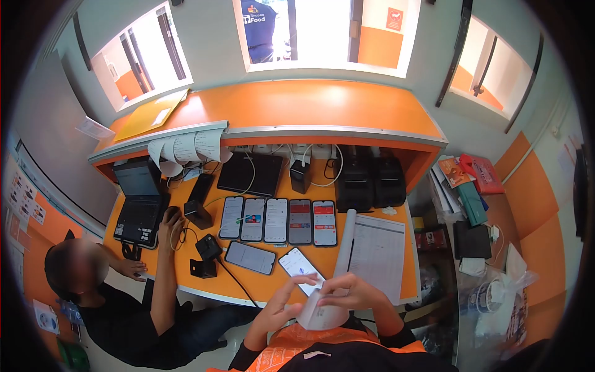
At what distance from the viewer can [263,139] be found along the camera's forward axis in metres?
0.49

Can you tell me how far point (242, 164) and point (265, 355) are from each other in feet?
2.11

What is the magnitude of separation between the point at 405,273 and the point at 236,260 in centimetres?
56.1

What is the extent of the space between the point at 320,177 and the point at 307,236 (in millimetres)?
247

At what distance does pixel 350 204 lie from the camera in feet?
2.07

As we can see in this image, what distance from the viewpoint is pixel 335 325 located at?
0.31 m

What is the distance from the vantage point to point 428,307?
2.903ft

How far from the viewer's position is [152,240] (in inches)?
23.58

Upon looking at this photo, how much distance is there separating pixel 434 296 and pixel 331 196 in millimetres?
1086

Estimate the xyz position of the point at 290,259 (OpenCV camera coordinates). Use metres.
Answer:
(-0.022, 0.207, 0.574)

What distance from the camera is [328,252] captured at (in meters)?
0.59

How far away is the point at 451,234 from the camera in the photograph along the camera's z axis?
59.7 centimetres

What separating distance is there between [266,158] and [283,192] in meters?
0.15

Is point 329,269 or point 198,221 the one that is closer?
point 329,269

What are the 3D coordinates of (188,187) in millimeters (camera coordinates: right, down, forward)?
(-475, -23, 743)

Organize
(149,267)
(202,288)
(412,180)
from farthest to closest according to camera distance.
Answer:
(149,267) > (412,180) > (202,288)

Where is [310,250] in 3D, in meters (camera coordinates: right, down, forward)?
(0.040, 0.184, 0.595)

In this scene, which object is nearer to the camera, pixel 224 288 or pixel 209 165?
pixel 224 288

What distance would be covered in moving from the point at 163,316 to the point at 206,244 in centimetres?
31.6

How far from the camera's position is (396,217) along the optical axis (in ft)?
2.08

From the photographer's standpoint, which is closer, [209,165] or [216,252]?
[216,252]

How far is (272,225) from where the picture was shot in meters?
0.64

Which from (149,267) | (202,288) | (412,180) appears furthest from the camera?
(149,267)
